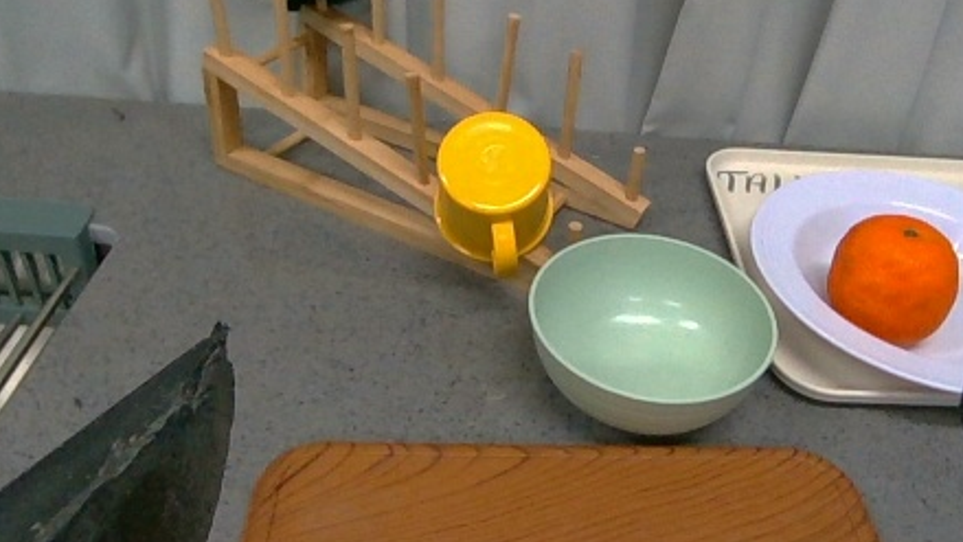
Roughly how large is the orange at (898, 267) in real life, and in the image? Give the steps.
Physical size ≈ 7.7 cm
Endpoints: (868, 329), (923, 219)
Apparent size = sqrt((923 - 868)^2 + (329 - 219)^2) = 123 px
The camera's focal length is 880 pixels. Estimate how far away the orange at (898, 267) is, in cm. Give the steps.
Distance = focal length * physical size / apparent size = 880 * 7.7 / 123 = 55.1 cm
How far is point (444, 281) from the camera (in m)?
0.585
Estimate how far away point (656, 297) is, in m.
0.542
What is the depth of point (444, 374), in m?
0.513
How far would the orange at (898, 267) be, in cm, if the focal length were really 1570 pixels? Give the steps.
Distance = focal length * physical size / apparent size = 1570 * 7.7 / 123 = 98.3 cm
